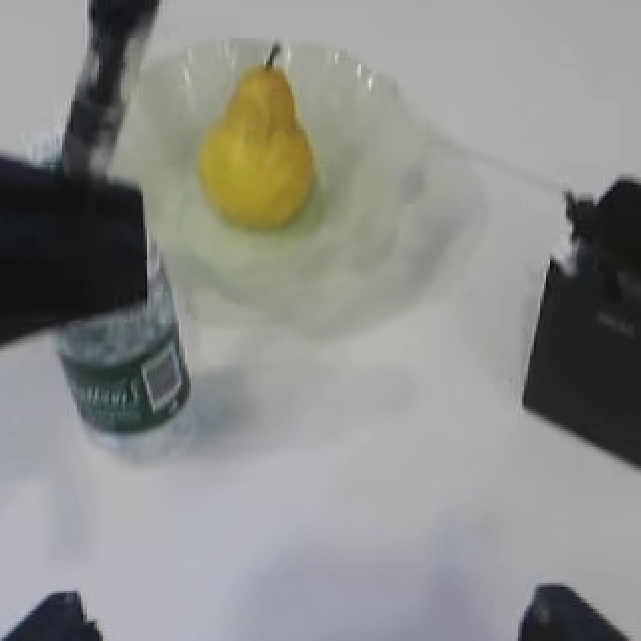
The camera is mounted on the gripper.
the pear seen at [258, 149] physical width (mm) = 68
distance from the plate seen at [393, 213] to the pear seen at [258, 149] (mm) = 99
